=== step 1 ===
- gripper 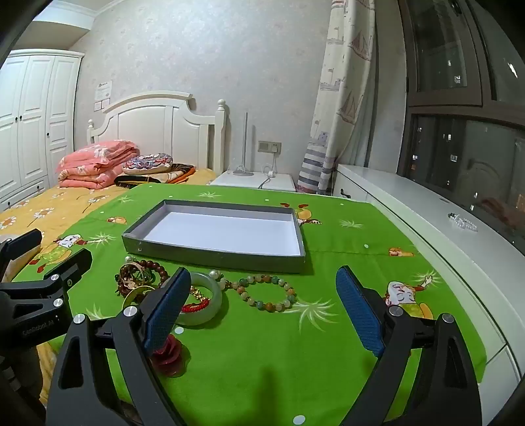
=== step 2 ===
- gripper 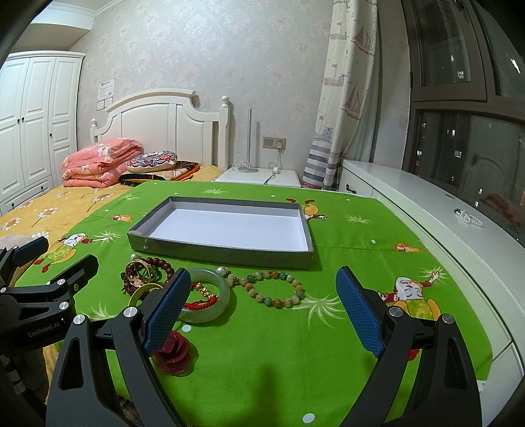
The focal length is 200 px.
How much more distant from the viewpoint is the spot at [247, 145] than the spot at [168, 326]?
137.0cm
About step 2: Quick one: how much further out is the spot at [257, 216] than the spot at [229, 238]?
8.3cm
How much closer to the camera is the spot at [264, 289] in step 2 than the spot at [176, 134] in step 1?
120.4cm
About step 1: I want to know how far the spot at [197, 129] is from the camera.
143.1cm
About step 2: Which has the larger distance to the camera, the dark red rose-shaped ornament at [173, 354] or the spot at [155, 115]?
The spot at [155, 115]
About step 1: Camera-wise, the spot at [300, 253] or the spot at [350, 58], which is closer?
The spot at [300, 253]
